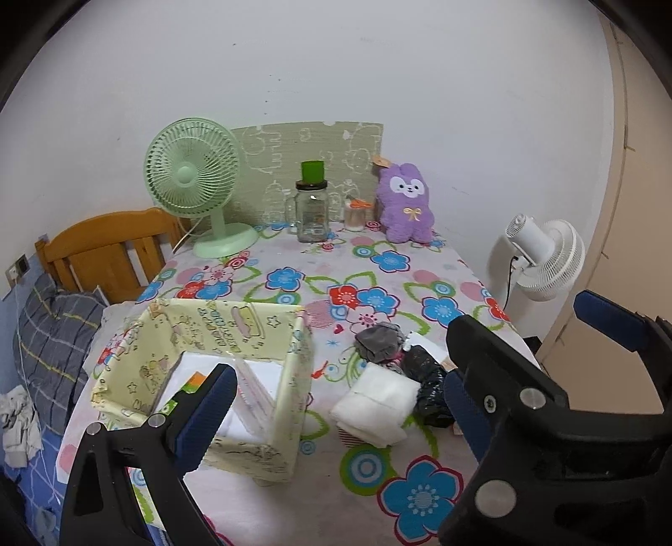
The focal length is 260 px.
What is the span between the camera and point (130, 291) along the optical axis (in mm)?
748

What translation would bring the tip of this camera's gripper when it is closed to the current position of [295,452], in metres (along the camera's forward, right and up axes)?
(0.074, -0.040, -0.113)

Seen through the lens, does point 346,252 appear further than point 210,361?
Yes

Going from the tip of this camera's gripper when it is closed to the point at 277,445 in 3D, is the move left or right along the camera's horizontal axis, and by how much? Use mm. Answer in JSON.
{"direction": "left", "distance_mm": 41}

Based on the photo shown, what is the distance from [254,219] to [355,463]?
2.175 feet

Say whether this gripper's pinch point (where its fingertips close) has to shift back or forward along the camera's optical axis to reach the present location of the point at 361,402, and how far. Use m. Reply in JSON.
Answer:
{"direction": "forward", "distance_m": 0.118}

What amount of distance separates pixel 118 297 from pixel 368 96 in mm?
1101

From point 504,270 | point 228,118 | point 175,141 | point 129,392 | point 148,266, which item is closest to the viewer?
point 129,392

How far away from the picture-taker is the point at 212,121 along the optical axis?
35.6 cm

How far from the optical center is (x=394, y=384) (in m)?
0.27

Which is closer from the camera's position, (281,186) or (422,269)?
(422,269)

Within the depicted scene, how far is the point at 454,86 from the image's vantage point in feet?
1.59

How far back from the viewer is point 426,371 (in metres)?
0.26

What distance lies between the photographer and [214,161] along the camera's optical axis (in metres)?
0.40

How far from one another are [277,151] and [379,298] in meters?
0.47

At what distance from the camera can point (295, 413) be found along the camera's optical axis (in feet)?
0.66

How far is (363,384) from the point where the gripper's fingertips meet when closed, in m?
0.16

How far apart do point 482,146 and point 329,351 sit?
2.373 feet

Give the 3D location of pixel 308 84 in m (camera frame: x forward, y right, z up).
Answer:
(0.484, -0.076, 0.520)

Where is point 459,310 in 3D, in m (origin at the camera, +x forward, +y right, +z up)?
(0.402, 0.203, -0.028)

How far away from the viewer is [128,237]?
2.045 ft

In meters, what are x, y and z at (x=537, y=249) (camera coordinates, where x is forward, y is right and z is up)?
(0.594, 0.591, 0.131)

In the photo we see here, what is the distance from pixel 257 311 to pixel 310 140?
52.1 cm

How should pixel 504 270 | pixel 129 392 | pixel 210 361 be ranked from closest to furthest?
pixel 129 392 < pixel 210 361 < pixel 504 270

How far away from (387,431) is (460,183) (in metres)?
0.71

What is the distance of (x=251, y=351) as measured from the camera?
288mm

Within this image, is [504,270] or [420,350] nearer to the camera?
[420,350]
